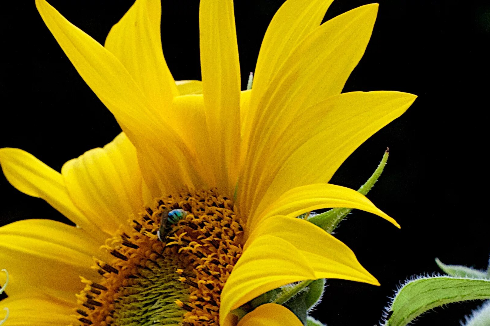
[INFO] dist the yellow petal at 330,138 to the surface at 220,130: 4.8 cm
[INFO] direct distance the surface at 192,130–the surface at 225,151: 1.2 cm
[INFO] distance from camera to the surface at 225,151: 38.3 cm
